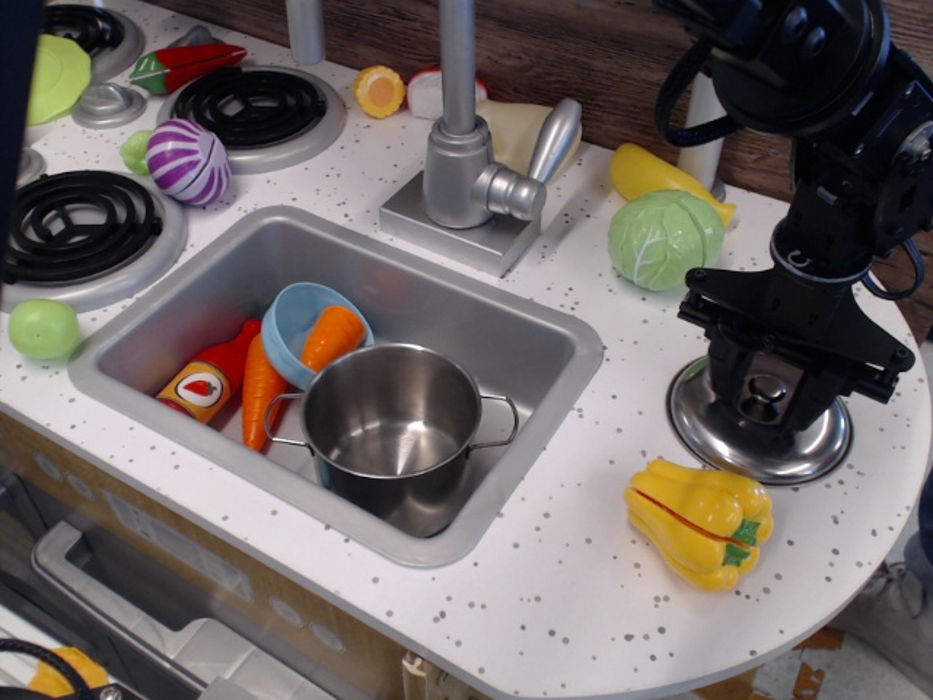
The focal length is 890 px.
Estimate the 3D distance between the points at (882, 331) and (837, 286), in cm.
5.4
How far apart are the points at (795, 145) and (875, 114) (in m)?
0.059
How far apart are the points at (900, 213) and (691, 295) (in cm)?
11.2
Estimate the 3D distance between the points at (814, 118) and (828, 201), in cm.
9.7
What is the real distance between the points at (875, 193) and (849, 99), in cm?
10.5
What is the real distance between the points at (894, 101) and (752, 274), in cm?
14.6
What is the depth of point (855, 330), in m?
0.390
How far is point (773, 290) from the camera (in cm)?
37.9
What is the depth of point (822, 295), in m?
0.366
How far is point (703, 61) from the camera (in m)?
0.279
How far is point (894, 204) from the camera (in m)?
0.315
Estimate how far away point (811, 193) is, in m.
0.337
